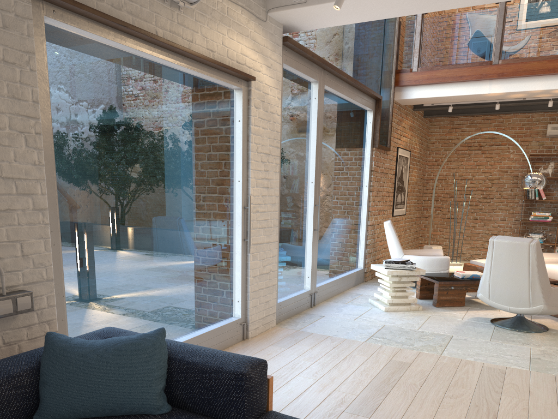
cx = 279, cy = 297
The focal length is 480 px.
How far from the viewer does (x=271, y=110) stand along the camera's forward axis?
4342mm

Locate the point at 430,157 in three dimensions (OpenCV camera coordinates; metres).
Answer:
(3.29, -3.04, 10.29)

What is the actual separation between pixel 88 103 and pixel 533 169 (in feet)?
30.2

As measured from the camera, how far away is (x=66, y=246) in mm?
2726

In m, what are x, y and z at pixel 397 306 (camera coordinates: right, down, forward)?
(1.43, 0.10, 5.75)

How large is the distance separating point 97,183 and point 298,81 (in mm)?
2908

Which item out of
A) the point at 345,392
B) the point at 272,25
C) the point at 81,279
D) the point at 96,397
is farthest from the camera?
the point at 272,25

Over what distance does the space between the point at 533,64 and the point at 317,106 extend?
3.58 m

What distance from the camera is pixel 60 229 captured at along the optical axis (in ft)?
8.55

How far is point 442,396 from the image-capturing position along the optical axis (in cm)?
335

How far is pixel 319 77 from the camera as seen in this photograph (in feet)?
17.2

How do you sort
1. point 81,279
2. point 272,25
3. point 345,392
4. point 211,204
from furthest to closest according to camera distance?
point 272,25
point 211,204
point 345,392
point 81,279

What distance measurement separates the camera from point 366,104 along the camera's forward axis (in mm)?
6651

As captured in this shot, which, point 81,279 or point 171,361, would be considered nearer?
point 171,361

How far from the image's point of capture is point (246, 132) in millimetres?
4097

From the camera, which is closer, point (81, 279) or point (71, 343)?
point (71, 343)

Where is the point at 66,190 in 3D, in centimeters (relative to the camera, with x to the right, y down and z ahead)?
(-120, -61, 268)

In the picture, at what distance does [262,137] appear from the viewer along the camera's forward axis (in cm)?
428

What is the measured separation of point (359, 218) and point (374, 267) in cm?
150

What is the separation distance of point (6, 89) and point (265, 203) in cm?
252

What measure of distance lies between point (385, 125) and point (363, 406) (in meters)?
5.51

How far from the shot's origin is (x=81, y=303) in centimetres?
287

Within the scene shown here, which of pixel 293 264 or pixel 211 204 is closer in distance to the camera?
pixel 211 204
